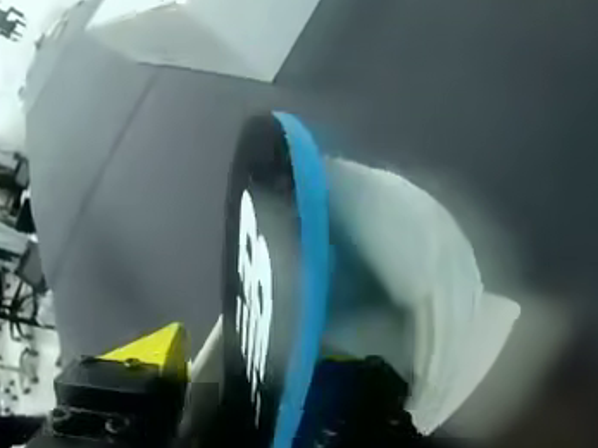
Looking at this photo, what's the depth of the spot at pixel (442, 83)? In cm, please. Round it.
19 cm

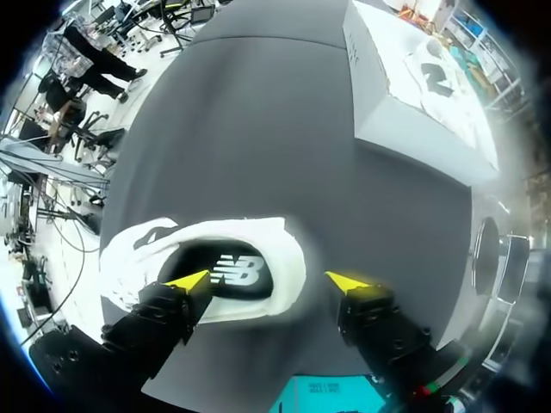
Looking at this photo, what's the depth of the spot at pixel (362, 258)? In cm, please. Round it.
20 cm

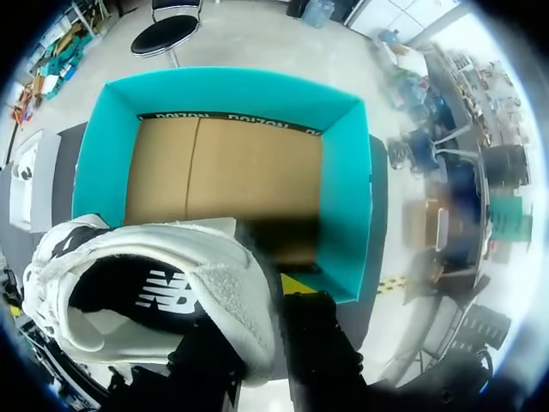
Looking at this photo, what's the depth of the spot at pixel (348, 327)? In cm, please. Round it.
37 cm

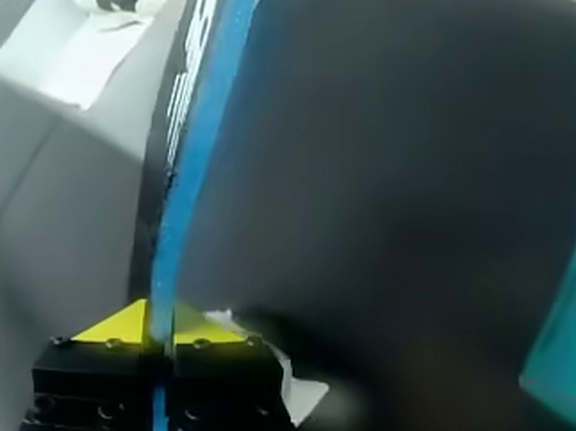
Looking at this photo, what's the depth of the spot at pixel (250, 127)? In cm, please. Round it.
32 cm

